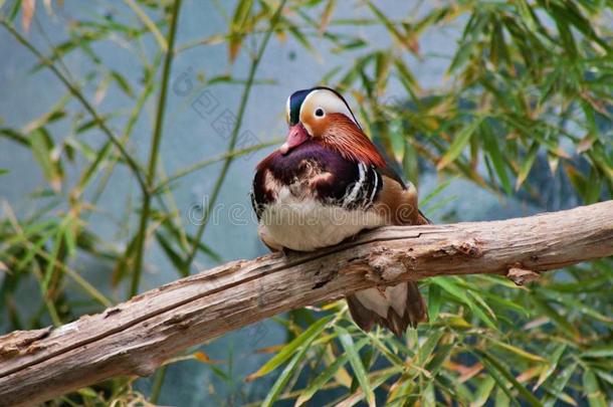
breadth of the mandarin duck - 0.159m
estimated depth of the mandarin duck - 1.182m
